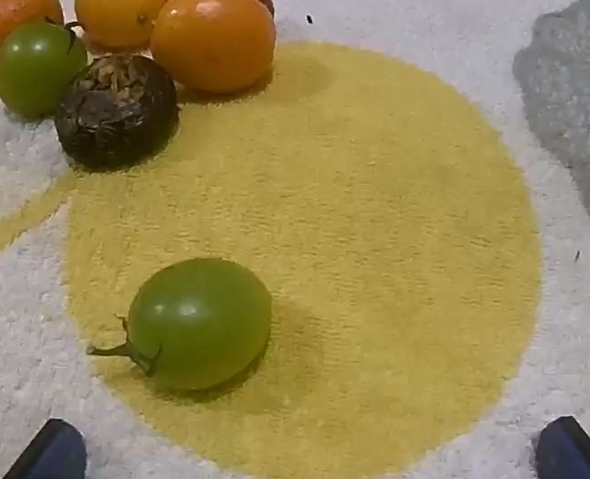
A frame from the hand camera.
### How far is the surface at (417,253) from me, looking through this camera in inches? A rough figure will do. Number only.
5

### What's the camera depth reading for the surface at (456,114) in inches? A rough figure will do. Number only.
7

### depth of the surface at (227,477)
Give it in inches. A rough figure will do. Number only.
4

